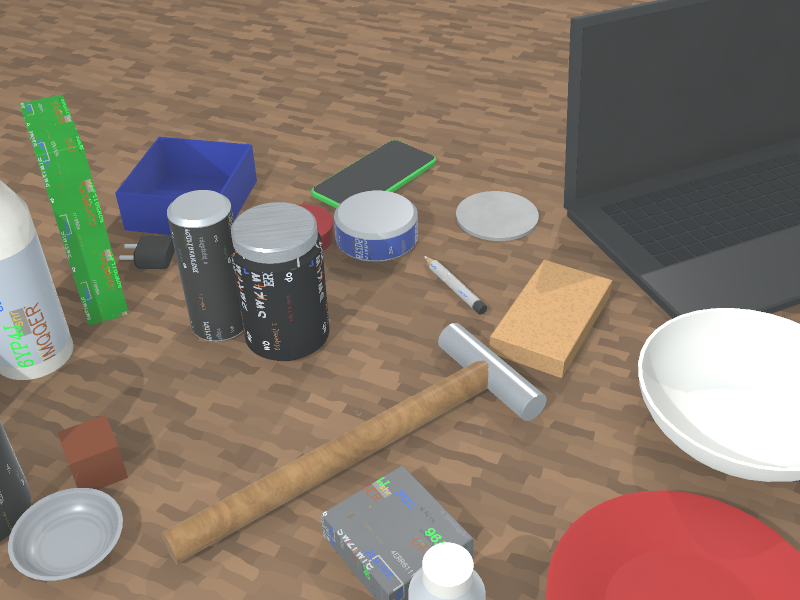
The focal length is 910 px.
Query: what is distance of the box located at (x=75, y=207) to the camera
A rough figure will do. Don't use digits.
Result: seven hundred seventy-two millimetres
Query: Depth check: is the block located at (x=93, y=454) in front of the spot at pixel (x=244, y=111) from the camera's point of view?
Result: yep
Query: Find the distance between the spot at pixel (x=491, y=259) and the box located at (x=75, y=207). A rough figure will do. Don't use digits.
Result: three hundred ninety-six millimetres
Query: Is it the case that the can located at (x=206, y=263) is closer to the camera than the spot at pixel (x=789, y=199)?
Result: yep
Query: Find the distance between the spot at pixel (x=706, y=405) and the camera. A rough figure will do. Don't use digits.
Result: seven hundred fifty-four millimetres
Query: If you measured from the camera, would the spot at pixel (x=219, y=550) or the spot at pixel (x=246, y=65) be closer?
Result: the spot at pixel (x=219, y=550)
